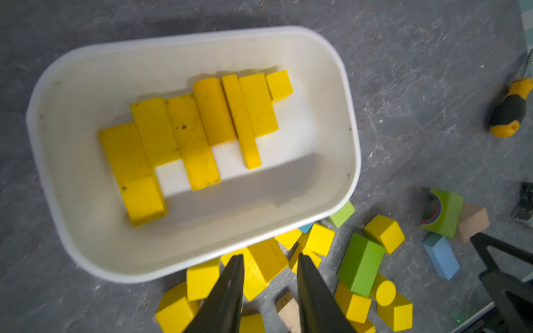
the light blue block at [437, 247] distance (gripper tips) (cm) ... 31.3
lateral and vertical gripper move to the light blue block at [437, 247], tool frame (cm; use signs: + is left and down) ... -24.9, 14.1
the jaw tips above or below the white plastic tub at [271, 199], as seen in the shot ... below
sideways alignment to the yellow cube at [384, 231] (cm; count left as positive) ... -14.6
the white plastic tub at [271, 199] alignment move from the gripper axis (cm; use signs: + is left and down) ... -0.3, 4.8
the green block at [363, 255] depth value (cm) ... 22.5
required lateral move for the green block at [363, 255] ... right
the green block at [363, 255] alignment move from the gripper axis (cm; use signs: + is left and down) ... -11.6, 10.9
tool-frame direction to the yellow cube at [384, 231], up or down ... down
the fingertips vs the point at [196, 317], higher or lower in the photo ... higher
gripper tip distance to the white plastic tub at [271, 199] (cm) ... 12.5
